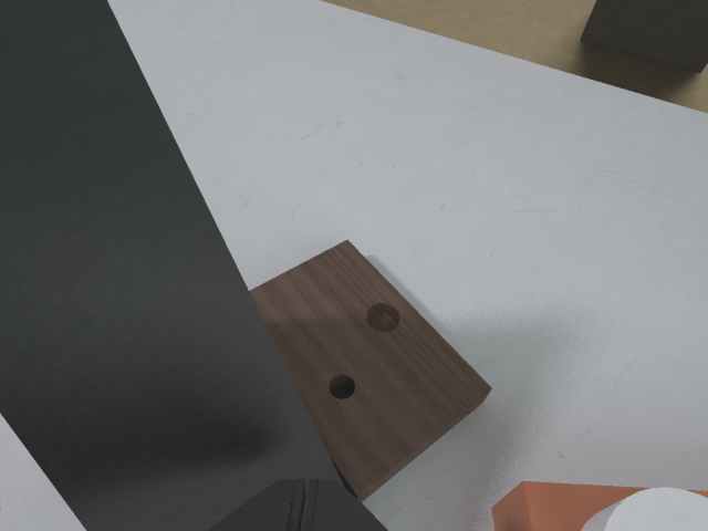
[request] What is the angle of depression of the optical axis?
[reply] 51 degrees
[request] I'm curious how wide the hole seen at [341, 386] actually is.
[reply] 0.01 m
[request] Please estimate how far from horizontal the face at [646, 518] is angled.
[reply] 0 degrees
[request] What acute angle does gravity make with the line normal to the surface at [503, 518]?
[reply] 90 degrees
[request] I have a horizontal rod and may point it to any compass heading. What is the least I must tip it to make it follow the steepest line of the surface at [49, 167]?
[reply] 50 degrees
